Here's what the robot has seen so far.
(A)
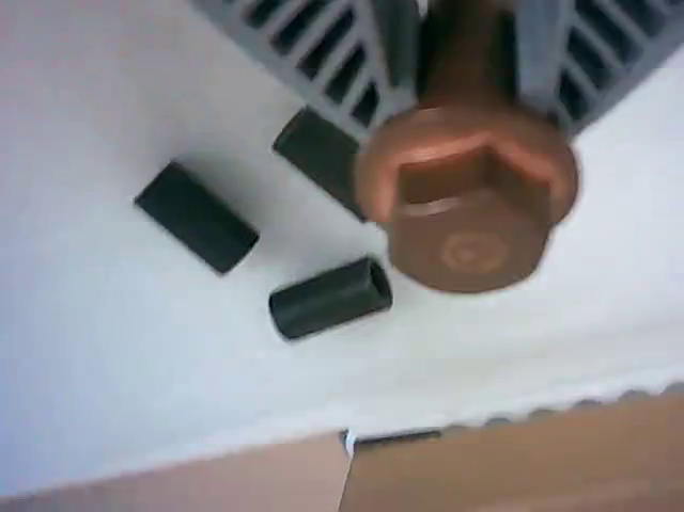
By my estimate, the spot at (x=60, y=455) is 24.0 cm from the camera.
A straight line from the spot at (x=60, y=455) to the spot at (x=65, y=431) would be 1.2 cm long.
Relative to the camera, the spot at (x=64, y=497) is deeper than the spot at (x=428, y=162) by 16.1 cm.
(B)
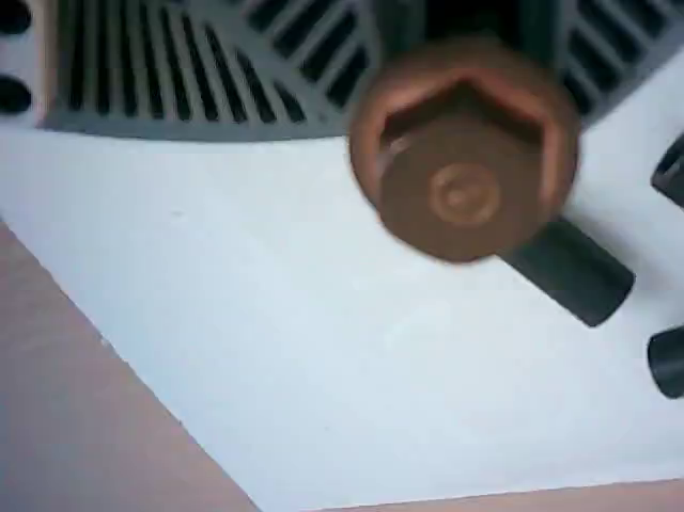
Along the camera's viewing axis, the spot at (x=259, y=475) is 19.1 cm out.
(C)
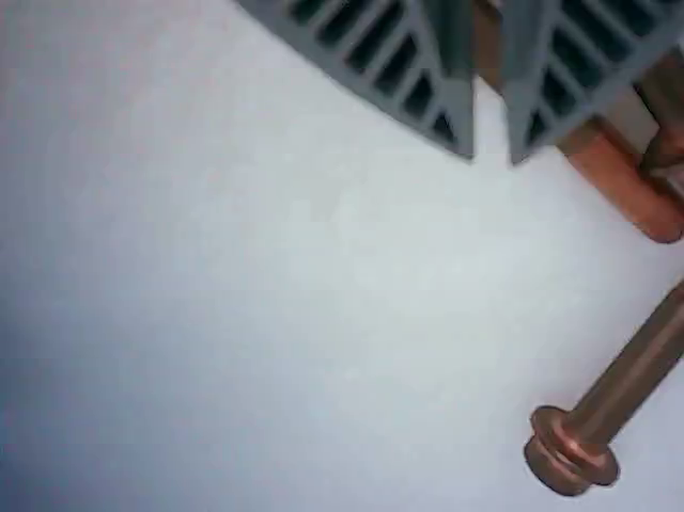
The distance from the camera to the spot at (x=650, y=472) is 15.4 cm.
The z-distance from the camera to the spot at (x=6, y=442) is 16.3 cm.
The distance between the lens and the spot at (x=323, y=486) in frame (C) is 15.5 cm.
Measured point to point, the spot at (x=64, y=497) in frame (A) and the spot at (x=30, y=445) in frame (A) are 3.3 cm apart.
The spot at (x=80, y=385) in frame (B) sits 18.5 cm from the camera.
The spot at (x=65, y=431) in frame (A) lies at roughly 24.5 cm from the camera.
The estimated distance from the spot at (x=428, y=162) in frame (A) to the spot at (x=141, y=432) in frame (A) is 23.6 cm.
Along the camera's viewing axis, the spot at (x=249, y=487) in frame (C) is 15.5 cm out.
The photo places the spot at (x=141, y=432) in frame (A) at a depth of 24.8 cm.
